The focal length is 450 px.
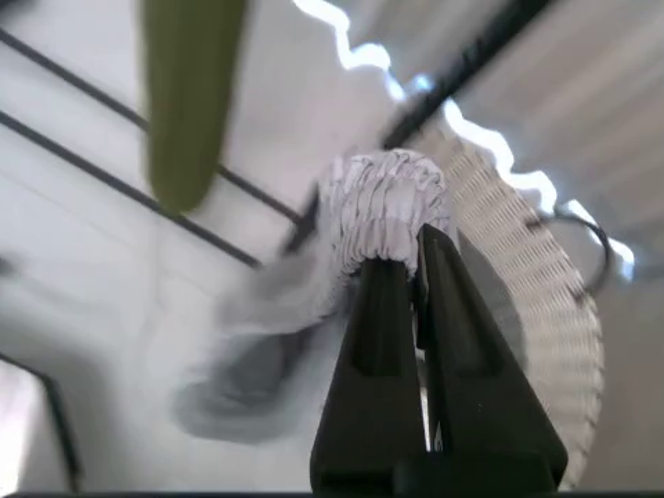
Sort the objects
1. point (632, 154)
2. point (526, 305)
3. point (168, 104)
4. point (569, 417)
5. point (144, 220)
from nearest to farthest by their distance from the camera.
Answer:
point (168, 104)
point (569, 417)
point (526, 305)
point (144, 220)
point (632, 154)

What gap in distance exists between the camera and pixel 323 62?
1.200 metres

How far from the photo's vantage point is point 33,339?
0.772m

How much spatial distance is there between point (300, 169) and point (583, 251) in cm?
94.8

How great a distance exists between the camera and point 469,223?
74.9 centimetres

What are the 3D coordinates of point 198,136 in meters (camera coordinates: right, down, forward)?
(-0.134, -0.114, 0.463)

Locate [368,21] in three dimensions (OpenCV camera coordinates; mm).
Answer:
(95, -581, 1127)

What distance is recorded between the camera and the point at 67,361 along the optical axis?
0.779 meters

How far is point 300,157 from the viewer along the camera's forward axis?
1.081 meters

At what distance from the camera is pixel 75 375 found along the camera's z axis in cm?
77.8

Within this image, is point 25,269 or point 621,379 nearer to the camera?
point 25,269

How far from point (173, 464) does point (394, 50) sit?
3.591 ft

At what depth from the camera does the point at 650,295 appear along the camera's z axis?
47.43 inches

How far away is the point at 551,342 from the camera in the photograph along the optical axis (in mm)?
696

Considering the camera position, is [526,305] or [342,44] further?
[342,44]

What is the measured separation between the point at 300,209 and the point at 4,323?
0.573m

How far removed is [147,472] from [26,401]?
0.318 m

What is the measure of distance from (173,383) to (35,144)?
511 mm

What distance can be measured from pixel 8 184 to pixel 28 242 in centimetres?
11.4

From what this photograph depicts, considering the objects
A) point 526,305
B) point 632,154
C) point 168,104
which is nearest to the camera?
point 168,104

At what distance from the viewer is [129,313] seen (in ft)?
2.737

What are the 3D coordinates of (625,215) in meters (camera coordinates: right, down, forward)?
(0.874, -0.101, 1.247)

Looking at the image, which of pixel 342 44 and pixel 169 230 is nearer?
pixel 169 230
